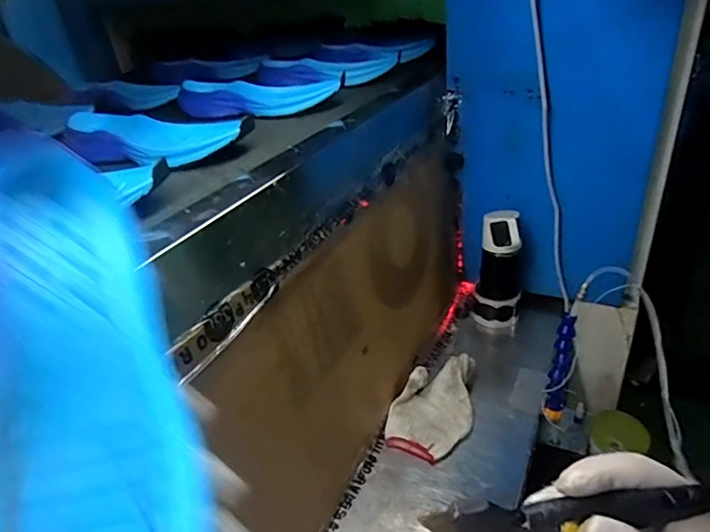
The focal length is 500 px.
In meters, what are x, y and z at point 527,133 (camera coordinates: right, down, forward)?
(0.271, -0.208, 0.788)

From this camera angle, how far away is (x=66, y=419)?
7.90 inches

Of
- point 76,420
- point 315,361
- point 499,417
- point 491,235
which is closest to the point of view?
point 76,420

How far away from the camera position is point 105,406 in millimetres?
213

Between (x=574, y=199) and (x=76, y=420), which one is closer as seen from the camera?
(x=76, y=420)

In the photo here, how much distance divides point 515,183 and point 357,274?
0.38 metres

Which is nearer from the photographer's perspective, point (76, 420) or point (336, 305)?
point (76, 420)

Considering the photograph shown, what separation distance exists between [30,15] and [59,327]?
1145 mm

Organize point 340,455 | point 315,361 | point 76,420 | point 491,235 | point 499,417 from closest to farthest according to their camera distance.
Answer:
point 76,420
point 315,361
point 340,455
point 499,417
point 491,235

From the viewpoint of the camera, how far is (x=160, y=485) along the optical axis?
0.21 metres

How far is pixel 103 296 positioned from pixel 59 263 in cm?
2.5

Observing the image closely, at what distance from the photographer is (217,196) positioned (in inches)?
16.91

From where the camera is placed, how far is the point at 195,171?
0.50 meters

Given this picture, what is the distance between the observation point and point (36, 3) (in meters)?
1.04

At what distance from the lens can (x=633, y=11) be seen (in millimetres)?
677

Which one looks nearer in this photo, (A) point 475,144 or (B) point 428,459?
(B) point 428,459

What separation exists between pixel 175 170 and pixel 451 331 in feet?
1.82

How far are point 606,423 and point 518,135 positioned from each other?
1.478ft

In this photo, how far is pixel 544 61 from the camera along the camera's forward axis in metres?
0.73

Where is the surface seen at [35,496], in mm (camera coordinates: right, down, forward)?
(-113, 82, 178)

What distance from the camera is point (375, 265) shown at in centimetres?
65.8

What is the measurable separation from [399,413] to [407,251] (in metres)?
0.23

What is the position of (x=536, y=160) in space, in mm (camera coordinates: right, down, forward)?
(292, -170, 809)
